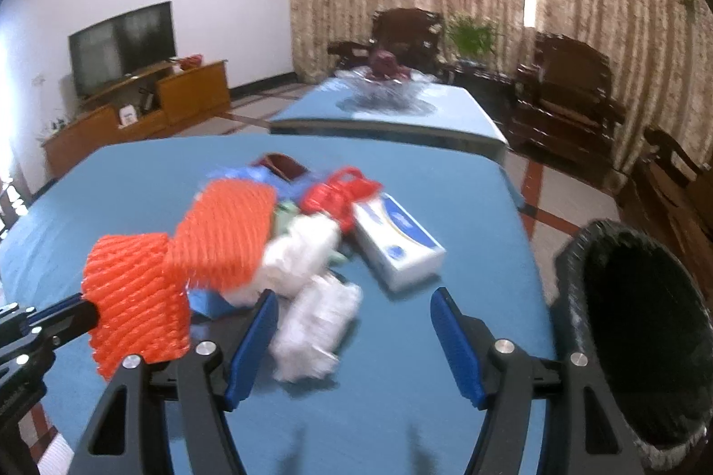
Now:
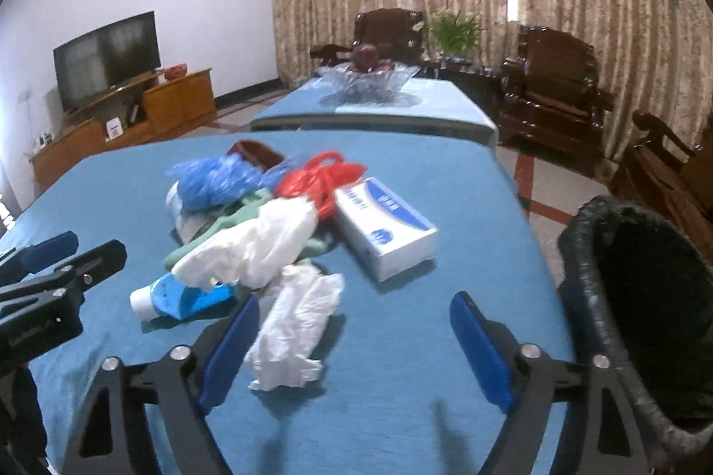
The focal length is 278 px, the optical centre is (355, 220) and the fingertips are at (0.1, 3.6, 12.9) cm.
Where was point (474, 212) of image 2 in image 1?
[480, 229]
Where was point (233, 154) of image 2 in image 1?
[260, 167]
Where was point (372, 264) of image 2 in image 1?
[386, 275]
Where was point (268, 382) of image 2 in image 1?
[291, 373]
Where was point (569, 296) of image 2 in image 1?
[558, 314]
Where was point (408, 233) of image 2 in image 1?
[418, 251]
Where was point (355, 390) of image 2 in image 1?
[368, 385]
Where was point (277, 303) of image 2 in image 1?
[300, 303]
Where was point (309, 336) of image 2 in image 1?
[328, 333]
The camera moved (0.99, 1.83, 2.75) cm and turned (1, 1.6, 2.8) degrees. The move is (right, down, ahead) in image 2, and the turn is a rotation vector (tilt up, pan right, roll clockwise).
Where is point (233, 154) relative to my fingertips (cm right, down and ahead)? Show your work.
In image 1: (260, 167)
Lens distortion: too large to triangulate
Depth by eye: about 25.0 cm
Right of the camera: about -12.1 cm
Down from the camera: about -6.5 cm
Offset = (right, down, depth) - fingertips = (-12.1, -6.5, 25.0) - (0.1, 3.6, 12.9) = (-12.2, -10.1, 12.1) cm
Between the fingers? no
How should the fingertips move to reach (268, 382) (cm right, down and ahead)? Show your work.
In image 1: (291, 373)
Lens distortion: too large to triangulate
Depth by eye: about 13.5 cm
Right of the camera: about -5.0 cm
Down from the camera: about 9.3 cm
Offset = (right, down, depth) - fingertips = (-5.0, 9.3, 13.5) - (0.1, 3.6, 12.9) = (-5.1, 5.7, 0.6) cm
Between the fingers? no
